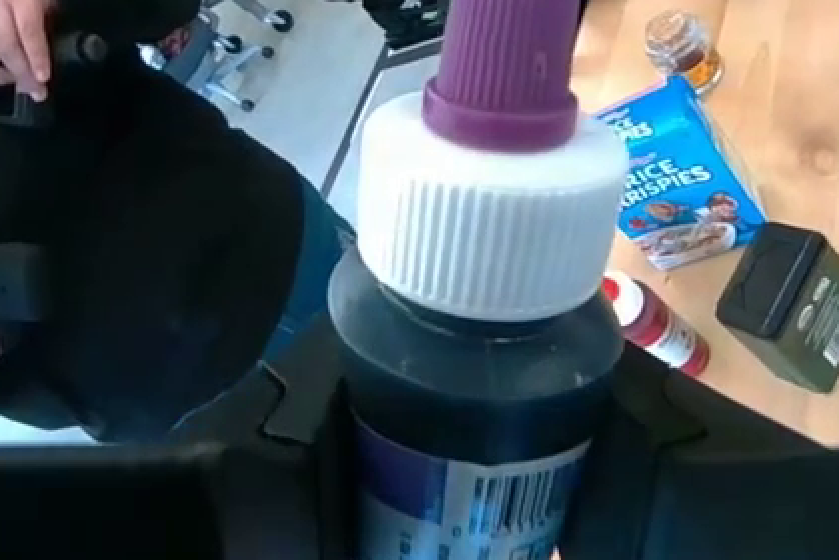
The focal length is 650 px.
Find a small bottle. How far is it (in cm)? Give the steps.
Location: (684, 57)
Opposite edges: (658, 14), (708, 89)
Span in the image = sqrt((708 - 658)^2 + (89 - 14)^2) = 90 px
True span ≈ 6.7 cm
Distance = focal length * true span / span in the image = 650 * 6.7 / 90 = 48.4 cm
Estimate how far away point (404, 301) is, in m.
0.064
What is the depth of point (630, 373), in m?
0.073
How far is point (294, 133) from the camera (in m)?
2.972
